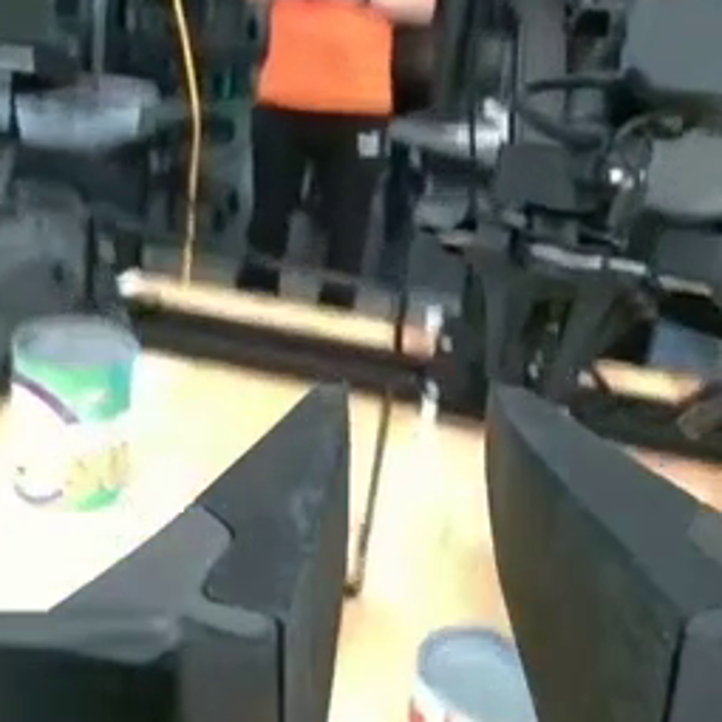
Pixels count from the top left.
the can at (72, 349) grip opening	2.3 in
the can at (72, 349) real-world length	4.0 in
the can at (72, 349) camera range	18.7 in
